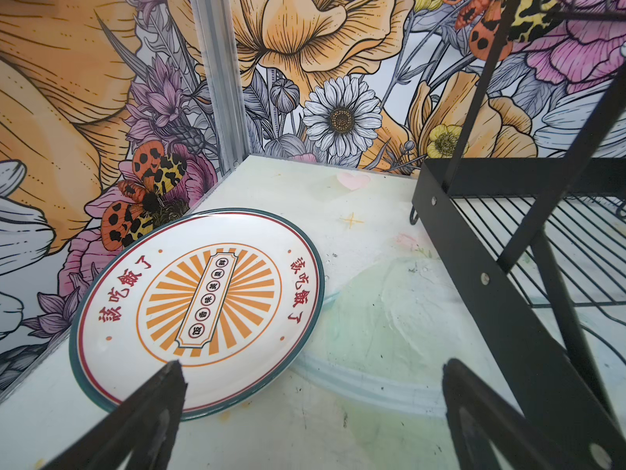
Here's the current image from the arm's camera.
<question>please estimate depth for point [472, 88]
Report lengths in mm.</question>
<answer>Looks like 351 mm.</answer>
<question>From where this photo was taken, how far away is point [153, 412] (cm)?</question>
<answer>About 7.7 cm from the camera.</answer>
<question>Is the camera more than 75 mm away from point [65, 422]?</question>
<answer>yes</answer>
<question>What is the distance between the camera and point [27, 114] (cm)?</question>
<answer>Point [27, 114] sits about 21.2 cm away.</answer>
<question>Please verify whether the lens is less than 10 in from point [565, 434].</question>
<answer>yes</answer>
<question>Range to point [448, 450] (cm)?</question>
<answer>Approximately 16.8 cm.</answer>
